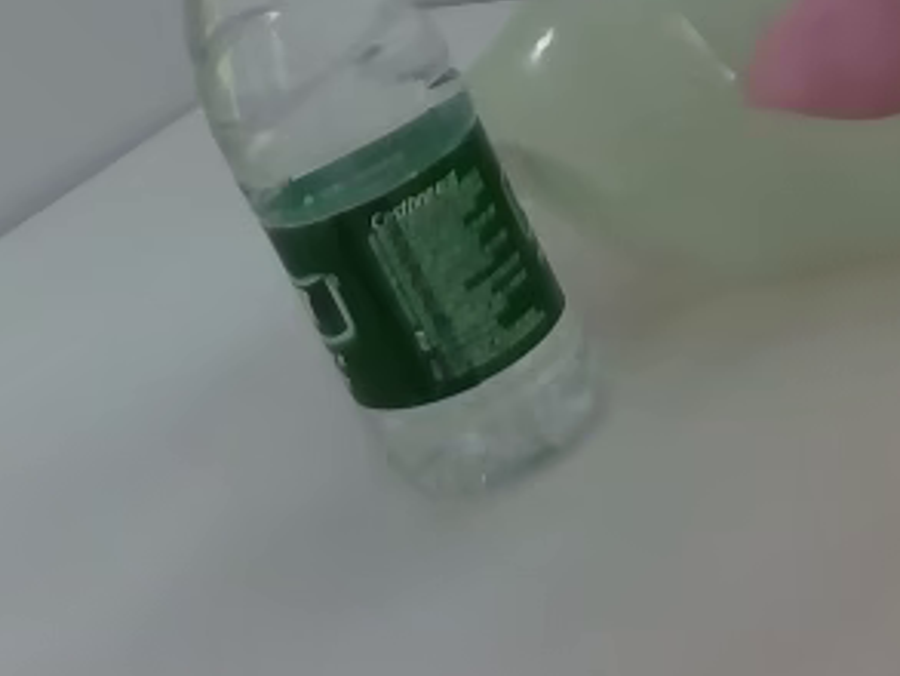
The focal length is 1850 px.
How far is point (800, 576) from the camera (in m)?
0.366
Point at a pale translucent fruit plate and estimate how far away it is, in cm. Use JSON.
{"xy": [609, 81], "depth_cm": 59.5}
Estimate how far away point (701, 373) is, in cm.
45.8
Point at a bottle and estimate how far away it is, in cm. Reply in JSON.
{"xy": [330, 87], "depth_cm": 42.6}
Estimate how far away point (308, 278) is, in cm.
44.8
